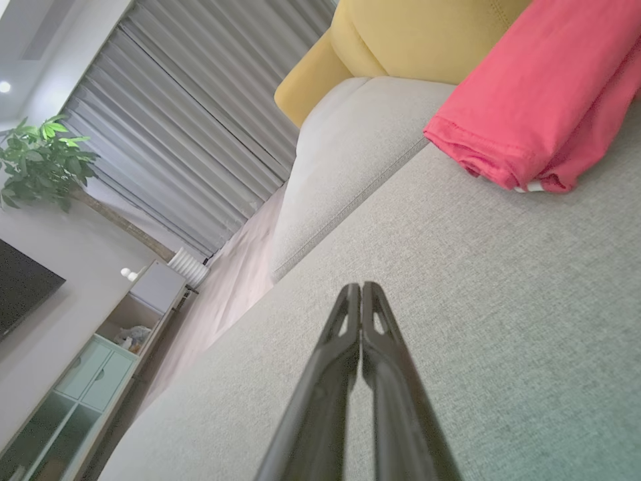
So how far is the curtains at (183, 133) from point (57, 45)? 1.24 meters
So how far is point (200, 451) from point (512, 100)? 0.38 meters
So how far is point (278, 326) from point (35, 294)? 2.78 meters
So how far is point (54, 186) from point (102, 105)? 1.01 meters
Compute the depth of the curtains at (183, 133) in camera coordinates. 3.62 meters
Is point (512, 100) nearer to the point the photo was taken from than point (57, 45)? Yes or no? Yes
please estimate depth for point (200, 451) 0.30 meters
